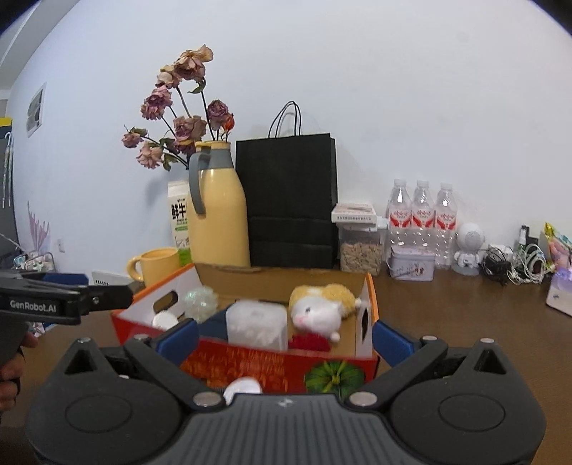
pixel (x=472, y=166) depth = 55.8 centimetres
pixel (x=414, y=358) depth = 7.3 centimetres
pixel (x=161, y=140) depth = 63.6 centimetres
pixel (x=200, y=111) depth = 73.4 centimetres
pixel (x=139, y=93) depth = 77.8 centimetres
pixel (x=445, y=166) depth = 58.5 centimetres
